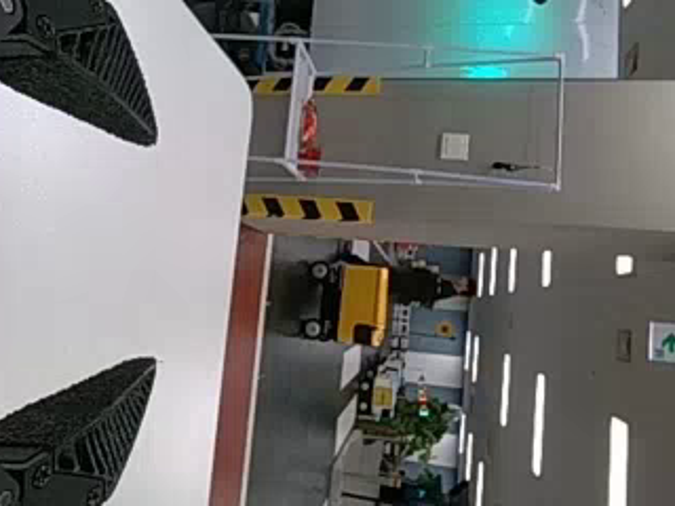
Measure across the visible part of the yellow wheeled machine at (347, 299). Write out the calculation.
Real span ≈ 67.7 cm
Opposite edges: (343, 340), (352, 267)
Apparent span = √((352 − 343)² + (340 − 267)²) = 74 px
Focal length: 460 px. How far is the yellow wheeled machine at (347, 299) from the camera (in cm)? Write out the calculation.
Distance = focal length × real span / apparent span = 460 × 67.7 / 74 = 420.8 cm
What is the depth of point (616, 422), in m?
3.647
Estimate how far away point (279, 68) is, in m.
2.428
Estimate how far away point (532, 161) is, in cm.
206.4
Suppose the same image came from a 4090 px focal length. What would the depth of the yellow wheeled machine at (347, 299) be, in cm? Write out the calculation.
Distance = focal length × real span / apparent span = 4090 × 67.7 / 74 = 3741.8 cm
